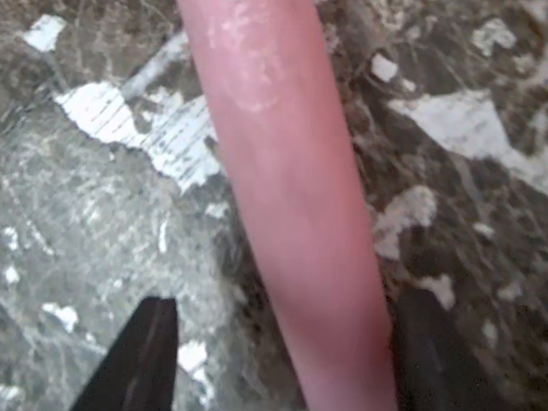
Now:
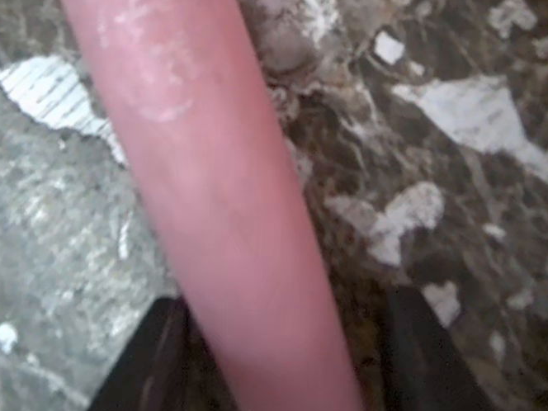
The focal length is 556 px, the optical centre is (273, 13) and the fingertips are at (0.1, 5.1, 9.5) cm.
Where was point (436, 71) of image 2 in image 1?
[426, 87]
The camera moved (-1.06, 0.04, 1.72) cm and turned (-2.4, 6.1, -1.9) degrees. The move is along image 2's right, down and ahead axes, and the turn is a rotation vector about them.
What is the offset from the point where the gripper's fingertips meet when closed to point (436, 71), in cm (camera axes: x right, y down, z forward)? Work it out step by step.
Match in image 1: (426, 87)
Lens distortion: small
With the camera's turn undone = (426, 87) rotated by (2.4, -6.1, 1.9) degrees = (361, 66)
Shift in x = 361 - 436 = -75 px
Pixels from centre = 361 - 273 = 88 px
Depth = (focal length · move right - pixels from centre · move ahead) / shift = (556 · (-1.06) - 88 · 1.72) / (-75) = (-589.36 - 151.36) / (-75) = -740.72 / (-75) = 9.9 cm
Right of the camera = (x - centre x) · depth / focal length = (436 - 273) · 9.9 / 556 = 2.9 cm
Down from the camera = (y - centre y) · depth / focal length = (71 - 13) · 9.9 / 556 = 1.0 cm
From the fingertips = (right, down, depth) - fingertips = (2.9, 1.0, 9.9) - (0.1, 5.1, 9.5) = (2.8, -4.1, 0.4) cm
Would closing now pinch that exact spot? no
